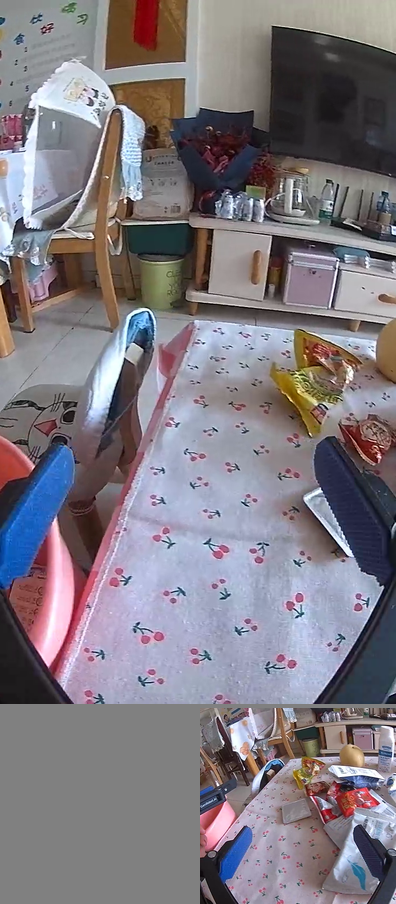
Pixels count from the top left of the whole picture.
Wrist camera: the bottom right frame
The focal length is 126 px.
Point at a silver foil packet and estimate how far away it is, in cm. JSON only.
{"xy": [296, 811], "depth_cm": 28.0}
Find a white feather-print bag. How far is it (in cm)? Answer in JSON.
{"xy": [356, 861], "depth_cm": 14.9}
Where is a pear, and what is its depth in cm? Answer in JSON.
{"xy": [352, 755], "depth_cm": 32.9}
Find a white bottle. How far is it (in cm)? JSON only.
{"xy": [386, 748], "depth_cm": 27.9}
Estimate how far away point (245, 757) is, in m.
1.248
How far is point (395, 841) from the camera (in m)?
0.141
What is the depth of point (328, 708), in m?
1.168
